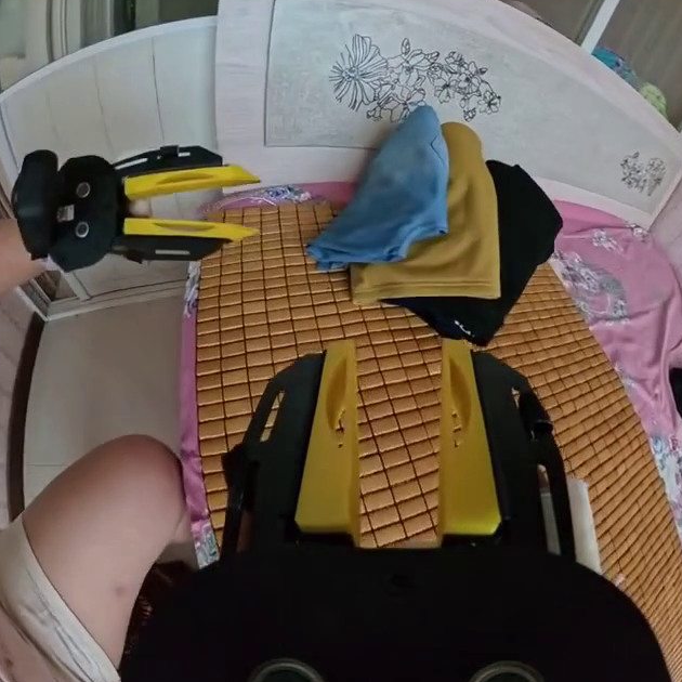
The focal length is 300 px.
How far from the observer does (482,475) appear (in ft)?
0.205

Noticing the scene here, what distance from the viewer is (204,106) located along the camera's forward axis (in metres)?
0.576

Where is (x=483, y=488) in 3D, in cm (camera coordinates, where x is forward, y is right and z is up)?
(6.0, 3.2, -3.5)

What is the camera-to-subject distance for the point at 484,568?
0.135ft

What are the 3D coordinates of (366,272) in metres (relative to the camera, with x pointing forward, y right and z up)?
(0.506, 0.041, 0.116)

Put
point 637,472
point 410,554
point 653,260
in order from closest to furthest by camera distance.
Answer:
point 410,554 → point 637,472 → point 653,260

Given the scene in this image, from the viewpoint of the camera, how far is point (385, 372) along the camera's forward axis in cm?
49.2

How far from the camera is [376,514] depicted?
379 millimetres

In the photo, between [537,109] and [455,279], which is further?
[537,109]

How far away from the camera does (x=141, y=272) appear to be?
3.481 feet

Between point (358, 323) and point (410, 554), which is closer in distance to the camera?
point (410, 554)

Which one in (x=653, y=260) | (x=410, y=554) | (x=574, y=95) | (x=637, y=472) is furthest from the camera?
(x=653, y=260)

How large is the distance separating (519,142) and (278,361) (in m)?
0.856

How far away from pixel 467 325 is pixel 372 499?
307mm

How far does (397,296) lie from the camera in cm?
47.8

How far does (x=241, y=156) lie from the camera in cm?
63.5

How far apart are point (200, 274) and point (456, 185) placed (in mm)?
494

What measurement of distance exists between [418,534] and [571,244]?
96.6 centimetres

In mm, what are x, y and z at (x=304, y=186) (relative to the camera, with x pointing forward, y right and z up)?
(716, -103, 385)

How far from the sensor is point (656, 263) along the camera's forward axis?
2.789ft

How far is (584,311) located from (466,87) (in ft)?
2.143

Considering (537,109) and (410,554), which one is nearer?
(410,554)

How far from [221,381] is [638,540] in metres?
0.858
